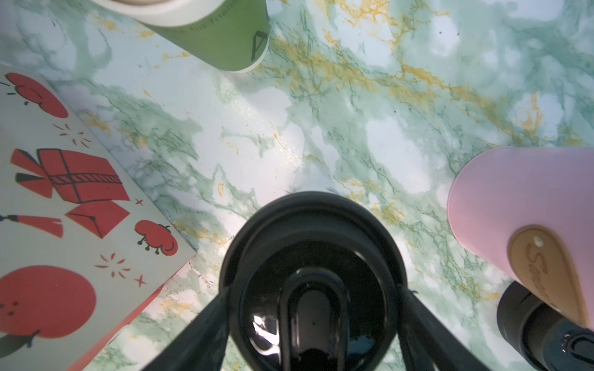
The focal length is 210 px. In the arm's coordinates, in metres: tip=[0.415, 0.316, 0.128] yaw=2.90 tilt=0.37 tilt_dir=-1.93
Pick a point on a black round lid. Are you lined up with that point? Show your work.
Black round lid: at (314, 275)
Where the gripper would land: (309, 299)
Error right in the image: about 0.000 m
Error up in the image: about 0.020 m
Image right, in the arm's axes = (cos(yaw), sin(yaw)) = (cos(2.90), sin(2.90)) = (-0.971, 0.239)
Image up, in the arm's axes = (-sin(yaw), cos(yaw)) = (-0.239, -0.971)
Move = error right * image right + error up * image up = 0.000 * (-0.971, 0.239) + 0.020 * (-0.239, -0.971) = (-0.005, -0.019) m
Goal = tip + move = (0.415, 0.316) + (-0.005, -0.019) = (0.410, 0.297) m
Distance to move = sqrt((-0.005)^2 + (-0.019)^2) = 0.01965 m
Lined up (within 0.02 m)? 0.01965 < 0.02, so yes
